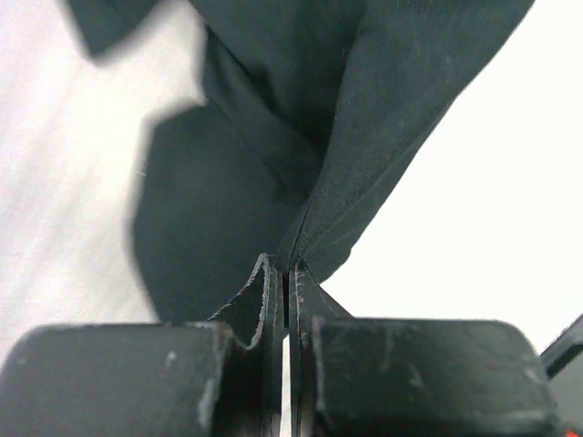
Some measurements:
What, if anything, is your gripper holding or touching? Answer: A dark cloth
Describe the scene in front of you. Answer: A dark cloth hangs in folds down to the dark gripper jaws at the bottom of the view. Behind it is a pale, blurry surface, with bright white on the right side. At the lower right edge there is a dark object and a small patch of red.
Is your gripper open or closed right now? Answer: It is closed, with its jaws pinched together.
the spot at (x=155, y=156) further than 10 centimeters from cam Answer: Yes
